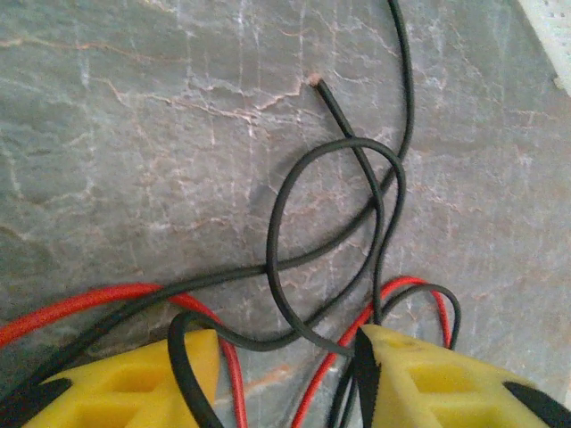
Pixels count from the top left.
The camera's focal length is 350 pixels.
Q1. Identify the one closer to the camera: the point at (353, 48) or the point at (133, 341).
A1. The point at (133, 341)

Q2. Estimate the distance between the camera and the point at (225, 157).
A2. 9.6 centimeters

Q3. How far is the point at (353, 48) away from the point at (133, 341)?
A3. 11.4 centimeters

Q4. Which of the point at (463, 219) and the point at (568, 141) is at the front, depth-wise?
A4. The point at (463, 219)

